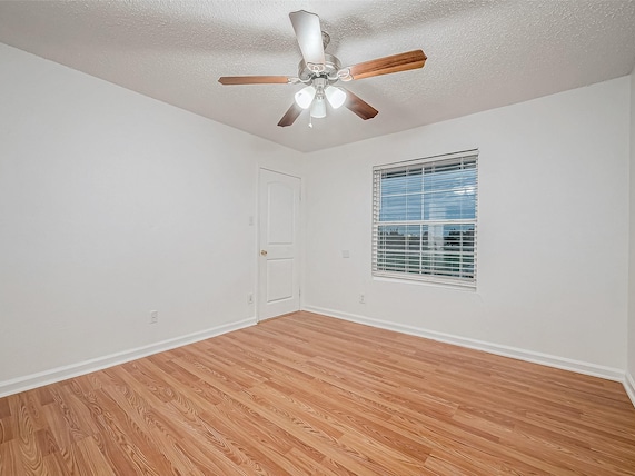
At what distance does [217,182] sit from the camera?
11.3ft

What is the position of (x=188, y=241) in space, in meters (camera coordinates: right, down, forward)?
(-1.45, 0.04, 3.18)

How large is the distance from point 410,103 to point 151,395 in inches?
135

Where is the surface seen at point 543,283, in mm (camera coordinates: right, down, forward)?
(2129, 425, 2761)

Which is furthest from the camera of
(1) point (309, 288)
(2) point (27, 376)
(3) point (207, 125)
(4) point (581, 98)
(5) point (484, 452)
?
(1) point (309, 288)

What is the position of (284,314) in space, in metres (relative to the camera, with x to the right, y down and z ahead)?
(-0.51, 1.15, 4.34)

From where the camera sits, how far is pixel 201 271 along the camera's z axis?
3.30 metres

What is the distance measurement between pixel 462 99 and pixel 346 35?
59.8 inches

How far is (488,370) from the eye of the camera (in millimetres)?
2603

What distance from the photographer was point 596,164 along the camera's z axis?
2.53m

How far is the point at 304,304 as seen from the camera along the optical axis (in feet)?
15.2

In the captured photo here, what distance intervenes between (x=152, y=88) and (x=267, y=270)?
250 centimetres

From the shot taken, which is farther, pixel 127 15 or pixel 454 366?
pixel 454 366

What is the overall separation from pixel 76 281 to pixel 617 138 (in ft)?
15.4

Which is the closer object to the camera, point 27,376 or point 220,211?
point 27,376

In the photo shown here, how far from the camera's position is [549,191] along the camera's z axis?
274 centimetres

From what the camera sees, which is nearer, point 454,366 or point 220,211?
point 454,366

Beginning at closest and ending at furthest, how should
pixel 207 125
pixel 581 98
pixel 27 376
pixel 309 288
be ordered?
pixel 27 376 → pixel 581 98 → pixel 207 125 → pixel 309 288

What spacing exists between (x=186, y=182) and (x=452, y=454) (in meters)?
3.24

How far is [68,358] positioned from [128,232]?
3.75 feet

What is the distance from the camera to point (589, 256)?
2.55 m

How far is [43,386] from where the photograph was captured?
218 cm

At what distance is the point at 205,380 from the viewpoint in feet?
7.61
